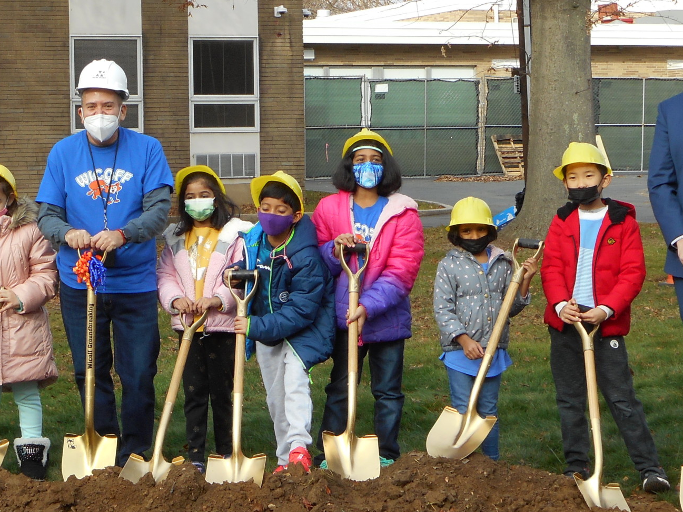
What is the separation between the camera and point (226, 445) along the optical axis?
250 inches

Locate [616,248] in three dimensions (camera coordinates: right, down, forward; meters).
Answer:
(1.32, -0.04, 6.09)

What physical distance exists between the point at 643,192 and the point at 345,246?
66.3ft

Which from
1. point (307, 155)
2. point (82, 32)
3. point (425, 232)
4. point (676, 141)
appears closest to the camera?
point (676, 141)

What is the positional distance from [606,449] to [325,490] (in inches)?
99.5

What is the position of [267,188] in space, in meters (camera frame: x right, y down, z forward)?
(-0.38, -0.34, 6.28)

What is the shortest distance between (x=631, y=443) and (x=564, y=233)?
41.8 inches

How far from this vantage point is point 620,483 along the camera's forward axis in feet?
21.7

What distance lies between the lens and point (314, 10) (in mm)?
46439

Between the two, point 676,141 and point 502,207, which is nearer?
point 676,141

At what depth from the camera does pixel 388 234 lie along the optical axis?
6320mm

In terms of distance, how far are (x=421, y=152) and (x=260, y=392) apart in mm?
22555

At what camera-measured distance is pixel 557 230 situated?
6.22 m

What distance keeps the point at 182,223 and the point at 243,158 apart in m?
16.7

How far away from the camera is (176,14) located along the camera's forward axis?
73.0 ft

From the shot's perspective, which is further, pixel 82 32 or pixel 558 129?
pixel 82 32

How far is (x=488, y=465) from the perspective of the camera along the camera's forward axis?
5.65m

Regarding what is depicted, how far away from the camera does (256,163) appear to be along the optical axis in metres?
23.1

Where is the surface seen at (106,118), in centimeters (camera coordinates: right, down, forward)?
(-116, -68, 597)

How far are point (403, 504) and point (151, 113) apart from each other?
58.1 ft

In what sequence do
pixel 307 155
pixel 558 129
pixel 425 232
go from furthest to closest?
pixel 307 155 > pixel 425 232 > pixel 558 129

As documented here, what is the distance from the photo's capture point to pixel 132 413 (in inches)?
242

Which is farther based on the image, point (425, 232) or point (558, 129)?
point (425, 232)
